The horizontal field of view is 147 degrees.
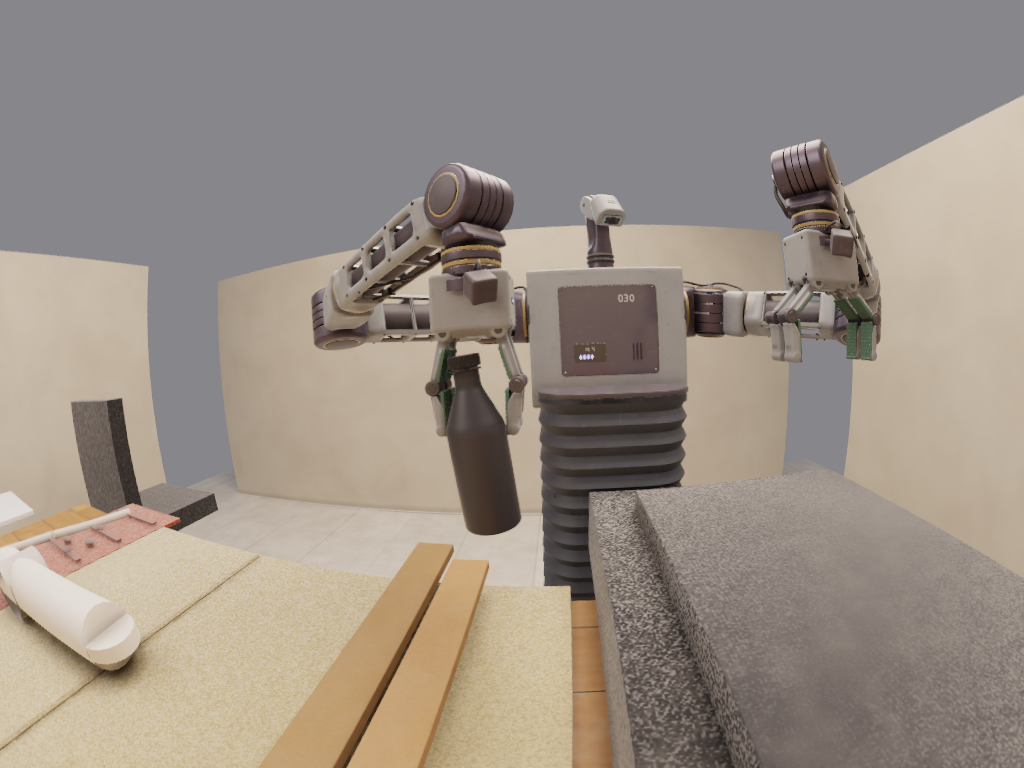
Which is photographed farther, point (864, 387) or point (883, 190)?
point (864, 387)

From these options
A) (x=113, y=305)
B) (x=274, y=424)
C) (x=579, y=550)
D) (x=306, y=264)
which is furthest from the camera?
(x=274, y=424)

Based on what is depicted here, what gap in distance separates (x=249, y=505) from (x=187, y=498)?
59.23 inches

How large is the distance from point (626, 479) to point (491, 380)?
1875mm

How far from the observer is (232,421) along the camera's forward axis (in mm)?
2862

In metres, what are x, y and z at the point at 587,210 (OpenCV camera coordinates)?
(0.173, -0.398, 0.844)

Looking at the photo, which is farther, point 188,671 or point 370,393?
point 370,393

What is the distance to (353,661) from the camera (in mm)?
374

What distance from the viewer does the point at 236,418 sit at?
2.852 m

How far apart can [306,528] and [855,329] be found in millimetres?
2916

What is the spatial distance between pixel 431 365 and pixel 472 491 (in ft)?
7.542

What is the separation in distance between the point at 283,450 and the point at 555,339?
111.99 inches

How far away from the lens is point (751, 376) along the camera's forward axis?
237.2 centimetres

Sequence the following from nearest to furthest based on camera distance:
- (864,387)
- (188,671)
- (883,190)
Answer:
(188,671) < (883,190) < (864,387)

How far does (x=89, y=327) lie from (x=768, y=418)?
14.743 ft

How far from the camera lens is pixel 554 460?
0.772 meters

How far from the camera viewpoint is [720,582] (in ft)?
1.101

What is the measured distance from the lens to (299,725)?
0.258 meters

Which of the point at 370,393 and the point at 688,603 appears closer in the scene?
the point at 688,603

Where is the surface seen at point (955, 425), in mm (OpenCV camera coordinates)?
(1623, 152, 794)

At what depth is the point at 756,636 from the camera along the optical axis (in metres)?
0.244

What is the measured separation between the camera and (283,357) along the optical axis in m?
2.733

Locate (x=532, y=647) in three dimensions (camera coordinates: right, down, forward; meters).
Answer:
(0.027, 0.353, 0.453)
